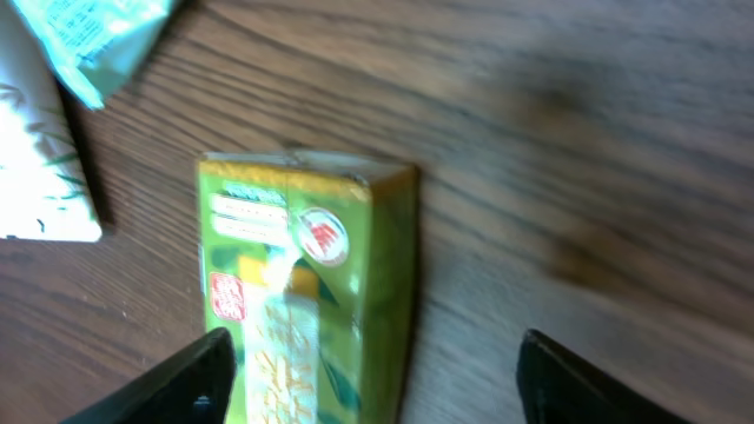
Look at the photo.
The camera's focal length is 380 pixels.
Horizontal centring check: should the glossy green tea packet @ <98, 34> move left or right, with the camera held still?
right
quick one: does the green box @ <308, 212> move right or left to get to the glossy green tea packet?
left
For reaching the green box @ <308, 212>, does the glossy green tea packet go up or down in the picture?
down
